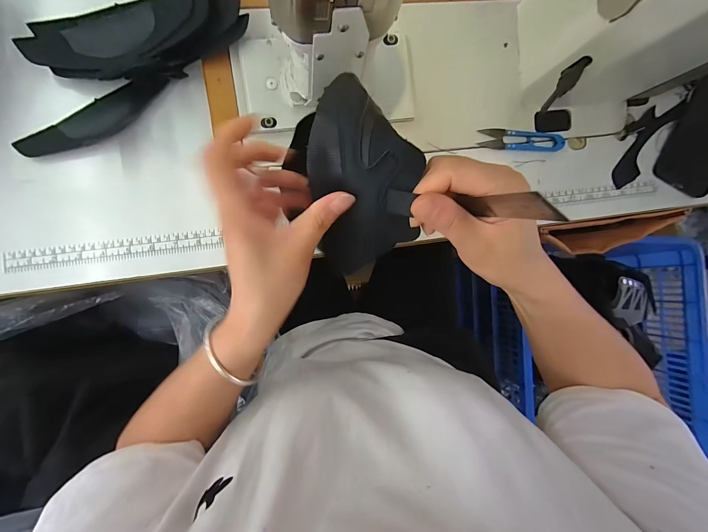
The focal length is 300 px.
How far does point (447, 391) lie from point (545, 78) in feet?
1.263

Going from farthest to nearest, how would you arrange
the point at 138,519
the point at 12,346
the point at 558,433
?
the point at 12,346 > the point at 558,433 > the point at 138,519

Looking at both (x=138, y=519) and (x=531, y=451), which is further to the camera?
(x=531, y=451)

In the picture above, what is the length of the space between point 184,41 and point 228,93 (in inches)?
2.30

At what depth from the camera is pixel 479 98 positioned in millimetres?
401

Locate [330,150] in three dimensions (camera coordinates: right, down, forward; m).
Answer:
(-0.017, -0.080, 0.208)

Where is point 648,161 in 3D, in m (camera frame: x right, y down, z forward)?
(0.417, -0.147, 0.424)

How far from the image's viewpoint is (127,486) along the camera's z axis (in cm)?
21.6

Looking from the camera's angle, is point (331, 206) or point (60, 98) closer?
point (331, 206)

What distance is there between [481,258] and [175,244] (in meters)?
0.325

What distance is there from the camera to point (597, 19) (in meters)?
0.291

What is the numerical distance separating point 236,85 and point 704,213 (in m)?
1.766

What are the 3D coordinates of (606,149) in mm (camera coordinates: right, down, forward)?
(361, -166, 428)

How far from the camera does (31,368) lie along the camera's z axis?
34.7 centimetres

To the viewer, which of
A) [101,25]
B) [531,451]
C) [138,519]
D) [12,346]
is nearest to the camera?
[138,519]

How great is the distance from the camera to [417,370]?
284 millimetres

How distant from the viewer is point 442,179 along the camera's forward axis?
0.182 m

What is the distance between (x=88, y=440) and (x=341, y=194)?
0.385 metres

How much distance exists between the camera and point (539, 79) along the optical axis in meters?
0.373

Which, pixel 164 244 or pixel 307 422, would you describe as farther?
pixel 164 244

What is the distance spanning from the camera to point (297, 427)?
8.97 inches

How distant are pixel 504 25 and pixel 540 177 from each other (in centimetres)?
19.9

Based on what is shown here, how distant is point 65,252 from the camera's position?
0.330 m
